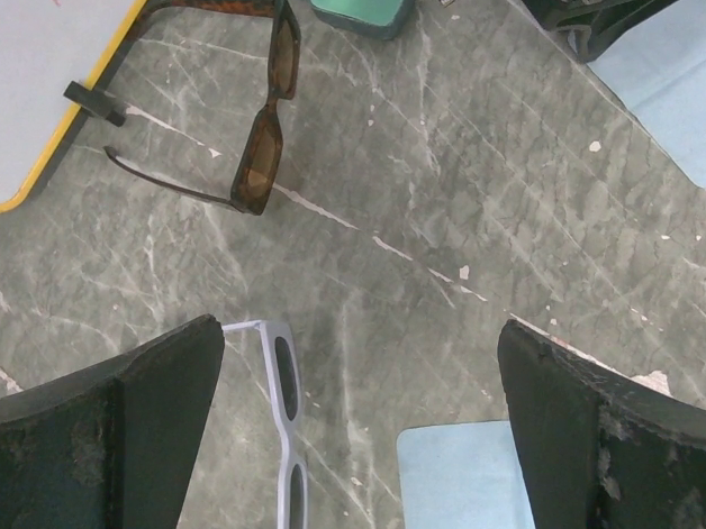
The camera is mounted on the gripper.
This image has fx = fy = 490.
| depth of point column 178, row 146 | 37.0 centimeters |
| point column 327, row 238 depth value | 32.7 centimeters |
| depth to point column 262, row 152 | 31.9 centimeters |
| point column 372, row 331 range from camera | 30.9 centimeters |
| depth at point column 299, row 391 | 31.1 centimeters |
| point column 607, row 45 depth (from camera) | 27.7 centimeters |
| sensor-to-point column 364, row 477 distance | 29.5 centimeters |
